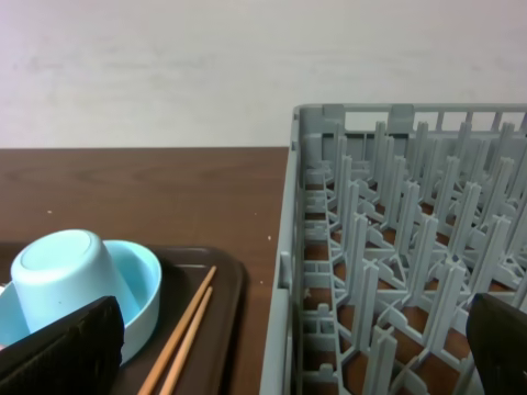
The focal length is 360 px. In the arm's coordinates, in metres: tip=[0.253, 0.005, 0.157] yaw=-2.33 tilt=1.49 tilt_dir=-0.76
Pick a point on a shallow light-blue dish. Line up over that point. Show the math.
Shallow light-blue dish: pixel (137, 263)
Spot straight below the gripper: below the image
Offset right in the image ≈ -0.135 m
Offset up in the image ≈ 0.176 m
Image right, in the arm's axes = (cos(yaw), sin(yaw)) = (cos(-2.33), sin(-2.33)) = (-0.688, -0.725)
Image up, in the arm's axes = (-sin(yaw), cos(yaw)) = (0.725, -0.688)
Move = offset right × image right + offset up × image up = -0.135 × (-0.688, -0.725) + 0.176 × (0.725, -0.688) = (0.220, -0.023) m
Goal = tip + move = (0.253, 0.005) + (0.220, -0.023) = (0.473, -0.018) m
Length of the move = √(0.220² + (-0.023)²) = 0.221 m
Lined up already (within 0.02 m)? 0.221 ≥ 0.02, so no
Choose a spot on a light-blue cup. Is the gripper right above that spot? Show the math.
Light-blue cup: pixel (74, 269)
Spot straight below the gripper: below the image
Offset right in the image ≈ -0.145 m
Offset up in the image ≈ 0.117 m
Image right, in the arm's axes = (cos(yaw), sin(yaw)) = (cos(-2.33), sin(-2.33)) = (-0.688, -0.725)
Image up, in the arm's axes = (-sin(yaw), cos(yaw)) = (0.725, -0.688)
Move = offset right × image right + offset up × image up = -0.145 × (-0.688, -0.725) + 0.117 × (0.725, -0.688) = (0.185, 0.025) m
Goal = tip + move = (0.253, 0.005) + (0.185, 0.025) = (0.438, 0.030) m
Length of the move = √(0.185² + 0.025²) = 0.187 m
Lined up (within 0.02 m)? 0.187 ≥ 0.02, so no
